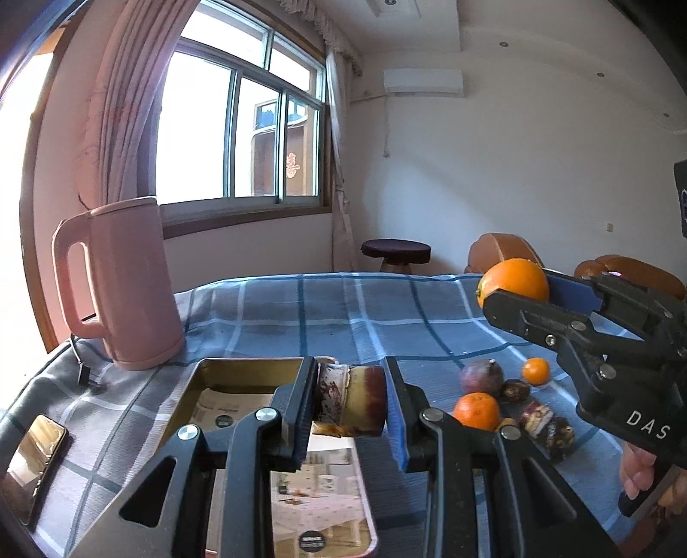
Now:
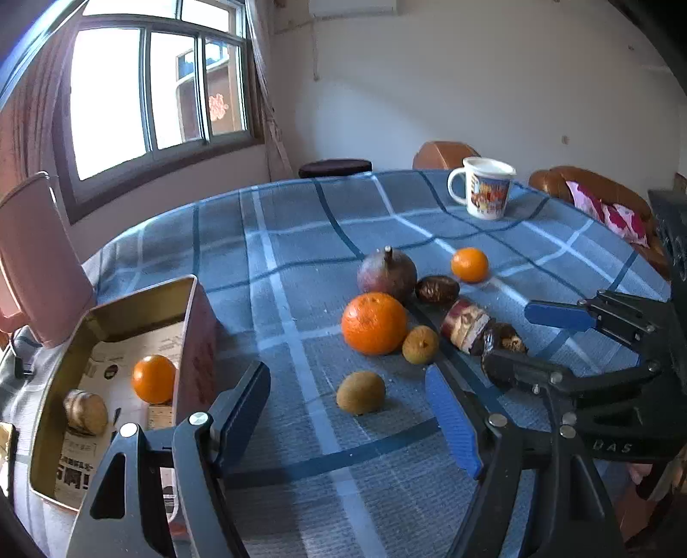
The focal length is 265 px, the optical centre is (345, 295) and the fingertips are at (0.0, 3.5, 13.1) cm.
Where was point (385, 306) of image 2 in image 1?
[489, 403]
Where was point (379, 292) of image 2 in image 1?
[483, 393]
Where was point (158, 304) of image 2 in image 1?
[280, 372]
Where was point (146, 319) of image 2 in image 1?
[261, 381]
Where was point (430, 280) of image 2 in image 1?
[511, 384]
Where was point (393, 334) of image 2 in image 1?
[493, 423]
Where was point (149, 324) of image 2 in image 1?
[261, 386]
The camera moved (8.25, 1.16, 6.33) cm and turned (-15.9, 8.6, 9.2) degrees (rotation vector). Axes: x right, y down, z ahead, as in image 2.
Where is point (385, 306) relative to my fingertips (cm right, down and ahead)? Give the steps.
Match in image 1: (489, 403)
Lens distortion: too large to triangulate
Depth ≈ 17.8 cm
Right of the camera = (x - centre x) · depth / focal length = (385 - 345) · 17.8 / 265 = 2.7 cm
Down from the camera = (y - centre y) · depth / focal length = (306 - 295) · 17.8 / 265 = 0.7 cm
From the fingertips = (right, down, depth) - fingertips = (2.7, 0.7, 17.8) - (0.0, 3.5, 13.1) = (2.7, -2.8, 4.7) cm
Is that point where the fingertips would close? no
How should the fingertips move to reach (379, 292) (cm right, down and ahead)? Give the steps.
Match in image 1: (483, 393)
Lens distortion: too large to triangulate
Depth ≈ 19.3 cm
Right of the camera = (x - centre x) · depth / focal length = (379 - 345) · 19.3 / 265 = 2.5 cm
Down from the camera = (y - centre y) · depth / focal length = (292 - 295) · 19.3 / 265 = -0.2 cm
From the fingertips = (right, down, depth) - fingertips = (2.5, -0.2, 19.3) - (0.0, 3.5, 13.1) = (2.5, -3.7, 6.2) cm
Is that point where the fingertips would close? no
